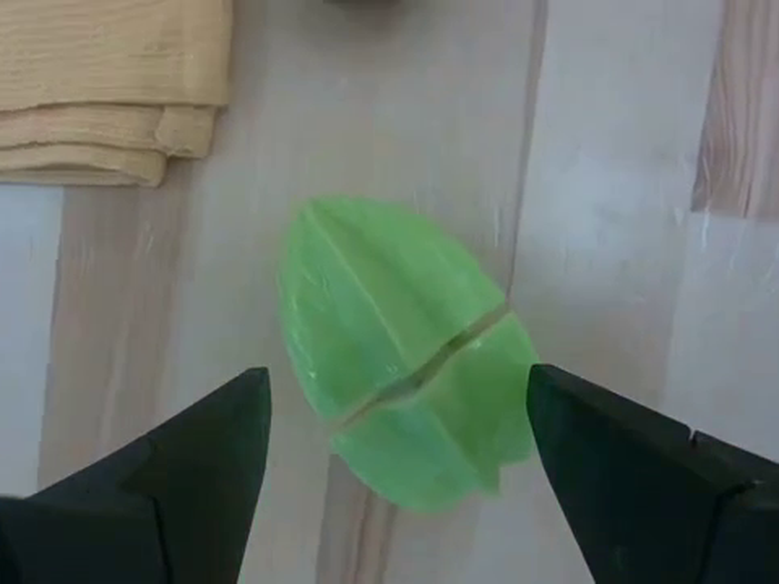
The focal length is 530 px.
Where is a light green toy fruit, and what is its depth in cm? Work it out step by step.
Location: (404, 334)
Endpoints: (327, 199), (482, 489)
Apparent size = √((482 − 327)² + (489 − 199)²) = 329 px
Actual size ≈ 7.3 cm
Distance = focal length × actual size / apparent size = 530 × 7.3 / 329 = 11.8 cm
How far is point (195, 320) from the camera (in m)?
0.15
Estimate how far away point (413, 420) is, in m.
0.11
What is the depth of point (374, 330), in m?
0.11
